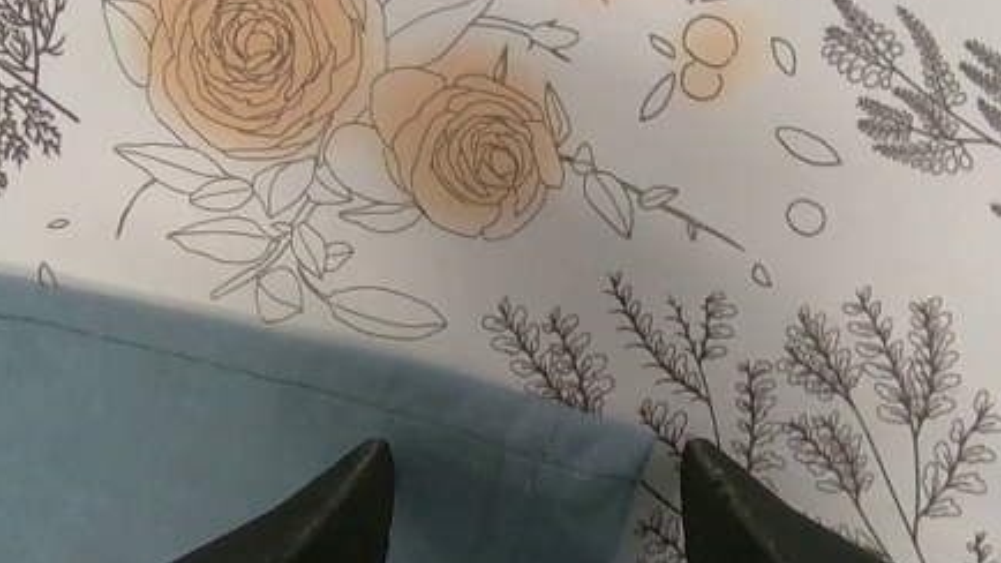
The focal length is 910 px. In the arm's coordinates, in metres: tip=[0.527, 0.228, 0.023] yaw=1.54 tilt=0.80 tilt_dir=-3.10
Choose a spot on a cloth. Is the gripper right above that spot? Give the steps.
Cloth: at (21, 446)
Spot straight below the gripper: (537, 453)
Offset right in the picture ≈ -0.093 m
Offset up in the picture ≈ 0.000 m
Picture right, in the arm's axes = (cos(yaw), sin(yaw)) = (cos(1.54), sin(1.54)) = (0.031, 1.000)
Picture up, in the arm's axes = (-sin(yaw), cos(yaw)) = (-1.000, 0.031)
Move = offset right × picture right + offset up × picture up = -0.093 × (0.031, 1.000) + 0.000 × (-1.000, 0.031) = (-0.003, -0.093) m
Goal = tip + move = (0.527, 0.228) + (-0.003, -0.093) = (0.524, 0.135) m
Distance to move = √((-0.003)² + (-0.093)²) = 0.093 m
Lined up (within 0.02 m)? 0.093 ≥ 0.02, so no
